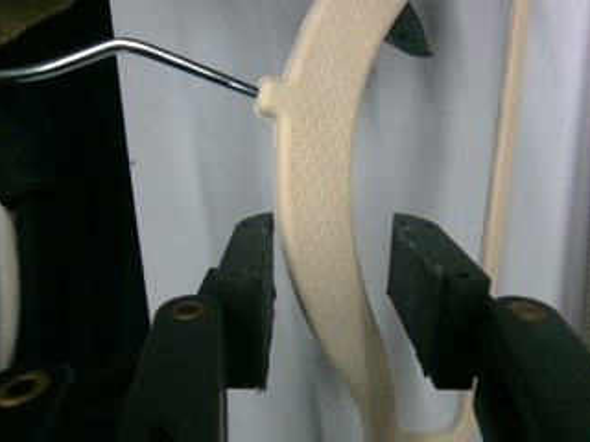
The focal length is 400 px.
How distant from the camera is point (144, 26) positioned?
15.9 cm

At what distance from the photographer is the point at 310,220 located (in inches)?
3.06

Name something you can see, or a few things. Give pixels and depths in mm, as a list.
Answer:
- shoulder (327, 277): 79 mm

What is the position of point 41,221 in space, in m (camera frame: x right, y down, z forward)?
(-0.118, 0.000, 0.186)

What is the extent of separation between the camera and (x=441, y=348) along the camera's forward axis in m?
0.07

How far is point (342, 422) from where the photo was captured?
136mm

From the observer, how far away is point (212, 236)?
14.6cm

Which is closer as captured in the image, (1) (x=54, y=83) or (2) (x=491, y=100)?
(2) (x=491, y=100)

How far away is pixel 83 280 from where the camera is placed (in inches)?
7.62

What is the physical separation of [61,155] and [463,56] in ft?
0.60

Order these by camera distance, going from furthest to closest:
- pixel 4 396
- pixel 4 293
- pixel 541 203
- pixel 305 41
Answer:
pixel 4 293
pixel 541 203
pixel 305 41
pixel 4 396

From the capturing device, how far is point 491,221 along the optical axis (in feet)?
0.45

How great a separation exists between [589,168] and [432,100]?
0.197ft

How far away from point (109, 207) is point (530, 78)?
19.3 centimetres

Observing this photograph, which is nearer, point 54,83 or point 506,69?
point 506,69

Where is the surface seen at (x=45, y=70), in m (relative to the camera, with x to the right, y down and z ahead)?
(-0.126, -0.076, 0.201)

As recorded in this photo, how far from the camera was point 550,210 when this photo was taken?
13.9 cm

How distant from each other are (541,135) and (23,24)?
0.796 ft
